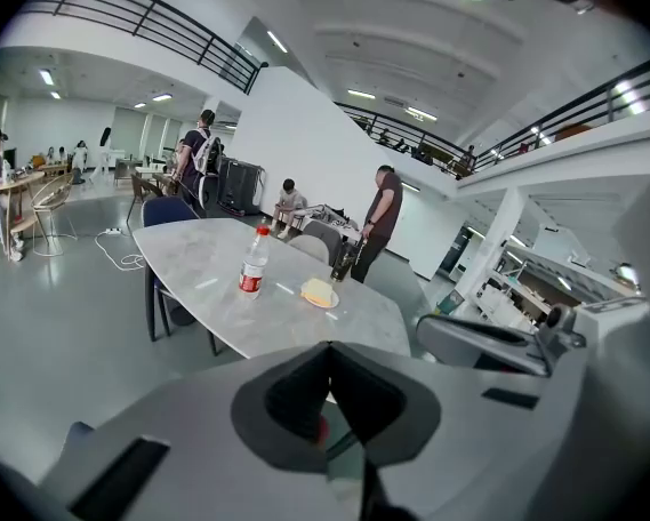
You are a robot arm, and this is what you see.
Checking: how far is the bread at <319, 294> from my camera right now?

~64.9 cm.

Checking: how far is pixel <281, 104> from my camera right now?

~282.9 cm.

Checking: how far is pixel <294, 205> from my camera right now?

~298.3 cm.

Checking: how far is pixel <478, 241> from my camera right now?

~453.1 cm.

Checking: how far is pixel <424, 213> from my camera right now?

~448.2 cm.

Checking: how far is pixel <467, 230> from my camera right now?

~459.6 cm.

